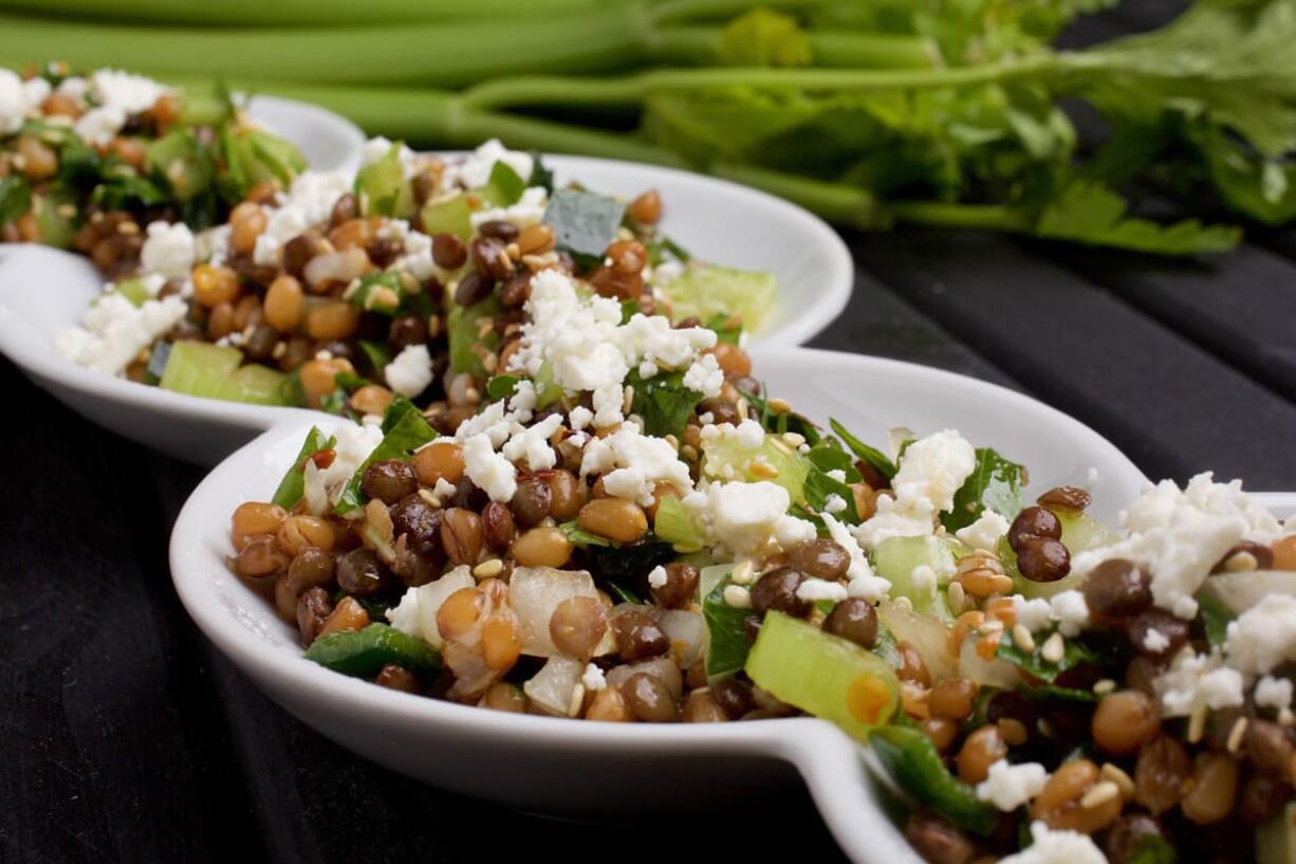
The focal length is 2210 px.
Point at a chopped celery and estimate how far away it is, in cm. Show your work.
Position in the image: (824, 675)
Edges: (756, 639), (894, 711)
Apparent size = √((894 − 756)² + (711 − 639)²) = 156 px
Actual size ≈ 1.5 cm
Distance = focal length × actual size / apparent size = 2210 × 1.5 / 156 = 21.2 cm
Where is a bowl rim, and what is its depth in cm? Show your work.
Position in the image: (465, 714)
Edges: (217, 644), (1142, 480)
Apparent size = √((1142 − 217)² + (644 − 480)²) = 939 px
Actual size ≈ 8.9 cm
Distance = focal length × actual size / apparent size = 2210 × 8.9 / 939 = 20.9 cm
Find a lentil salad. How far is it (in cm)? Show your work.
Position in the image: (388, 285)
Edges: (56, 342), (766, 274)
Apparent size = √((766 − 56)² + (342 − 274)²) = 713 px
Actual size ≈ 9.8 cm
Distance = focal length × actual size / apparent size = 2210 × 9.8 / 713 = 30.4 cm
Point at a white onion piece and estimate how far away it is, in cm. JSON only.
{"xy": [428, 605], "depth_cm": 22.5}
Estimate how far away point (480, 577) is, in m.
0.227
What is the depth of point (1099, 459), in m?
0.254
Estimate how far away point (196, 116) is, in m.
0.364
